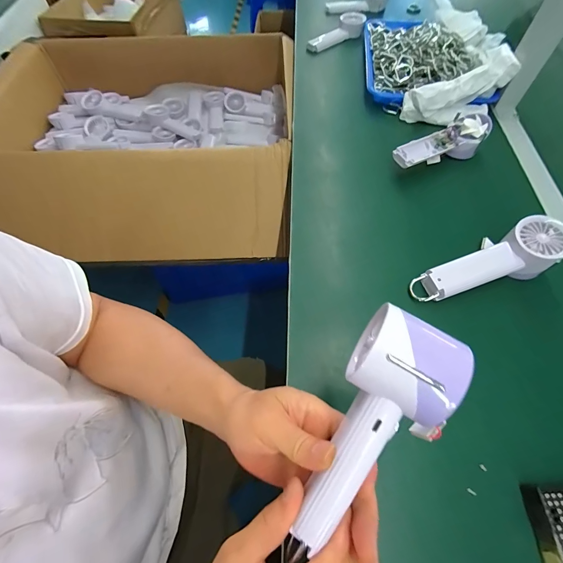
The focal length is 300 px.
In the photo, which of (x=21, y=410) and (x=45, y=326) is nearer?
(x=21, y=410)

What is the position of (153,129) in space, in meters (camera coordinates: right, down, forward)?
(-0.356, -0.424, 0.833)

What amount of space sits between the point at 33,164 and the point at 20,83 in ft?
1.81

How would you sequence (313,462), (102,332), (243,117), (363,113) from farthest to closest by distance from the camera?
(243,117)
(363,113)
(102,332)
(313,462)

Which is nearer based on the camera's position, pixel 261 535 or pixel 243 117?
pixel 261 535

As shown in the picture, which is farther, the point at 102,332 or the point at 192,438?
the point at 192,438

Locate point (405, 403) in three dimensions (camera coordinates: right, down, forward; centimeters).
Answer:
(7.9, 7.8, 19.0)

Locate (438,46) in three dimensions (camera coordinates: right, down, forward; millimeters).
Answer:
(324, -484, 616)

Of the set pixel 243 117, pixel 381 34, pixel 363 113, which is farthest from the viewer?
pixel 243 117

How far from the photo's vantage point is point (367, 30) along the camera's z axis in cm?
72.1

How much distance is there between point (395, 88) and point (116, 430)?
75.1 centimetres

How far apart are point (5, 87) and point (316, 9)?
112.6 cm

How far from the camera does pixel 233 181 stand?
570mm

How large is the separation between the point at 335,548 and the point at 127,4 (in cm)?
189.3

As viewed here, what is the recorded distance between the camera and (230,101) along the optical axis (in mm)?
879

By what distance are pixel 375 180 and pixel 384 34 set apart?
405mm

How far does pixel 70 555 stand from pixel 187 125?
0.90 meters

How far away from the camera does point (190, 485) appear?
1.315ft

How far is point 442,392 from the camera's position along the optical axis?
0.18 m

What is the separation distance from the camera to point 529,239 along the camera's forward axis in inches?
14.70

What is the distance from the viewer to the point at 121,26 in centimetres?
132.8

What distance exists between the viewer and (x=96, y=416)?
0.29 meters

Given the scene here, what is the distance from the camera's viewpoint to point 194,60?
92.7 centimetres
